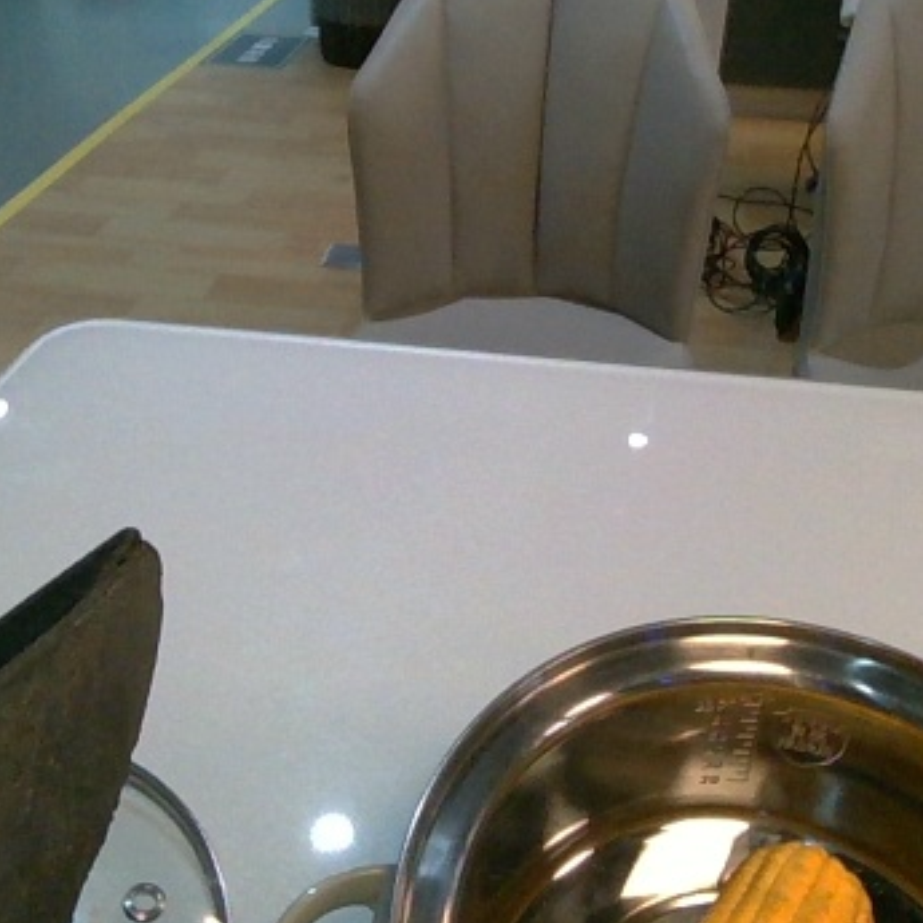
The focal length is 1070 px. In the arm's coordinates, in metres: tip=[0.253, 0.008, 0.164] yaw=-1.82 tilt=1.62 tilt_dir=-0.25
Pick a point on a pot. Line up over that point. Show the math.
Pot: at (769, 817)
Where the gripper would land: below the picture
Gap right in the picture ≈ 0.105 m
Gap up in the picture ≈ 0.201 m
Picture right, in the arm's axes = (cos(yaw), sin(yaw)) = (cos(-1.82), sin(-1.82)) = (-0.247, -0.969)
Picture up, in the arm's axes = (-sin(yaw), cos(yaw)) = (0.969, -0.247)
Move = gap right * picture right + gap up * picture up = 0.105 * (-0.247, -0.969) + 0.201 * (0.969, -0.247) = (0.169, -0.151) m
New position = tip + move = (0.253, 0.008) + (0.169, -0.151) = (0.422, -0.143) m
Distance to move = sqrt(0.169^2 + (-0.151)^2) = 0.227 m
Lined up before moving (within 0.02 m)? 0.227 >= 0.02, so no
